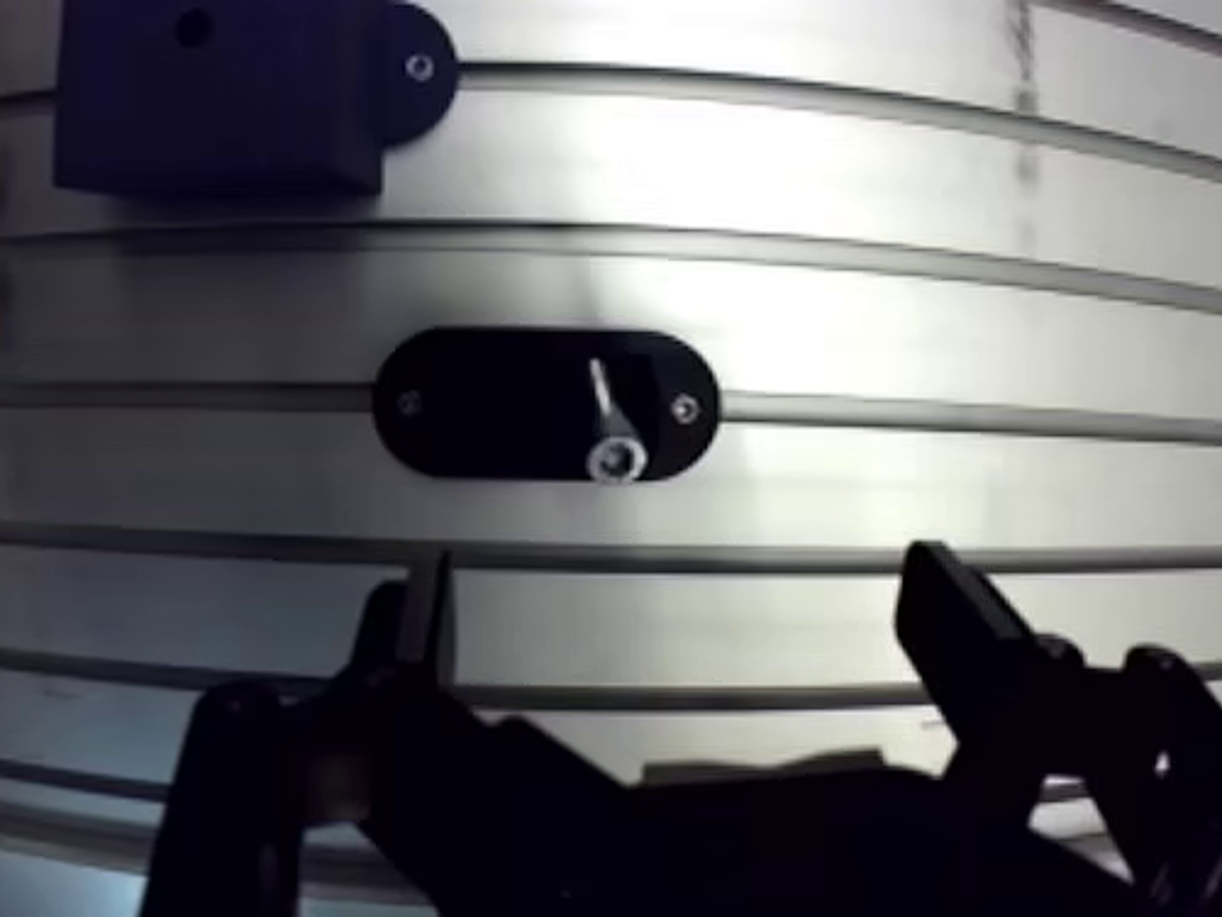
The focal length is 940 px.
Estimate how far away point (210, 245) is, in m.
0.279
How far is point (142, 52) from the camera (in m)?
0.199
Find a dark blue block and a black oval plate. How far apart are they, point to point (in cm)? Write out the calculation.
Dark blue block: at (220, 101), depth ≈ 20.2 cm
Black oval plate: at (486, 403), depth ≈ 27.3 cm
Offset across the image ≈ 9.1 cm
Depth offset = 27.3 − 20.2 = 7.1 cm
Distance = √(offset across the image² + depth offset²) = √(9.1² + 7.1²) = 11.5 cm
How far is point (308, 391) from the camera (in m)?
0.292
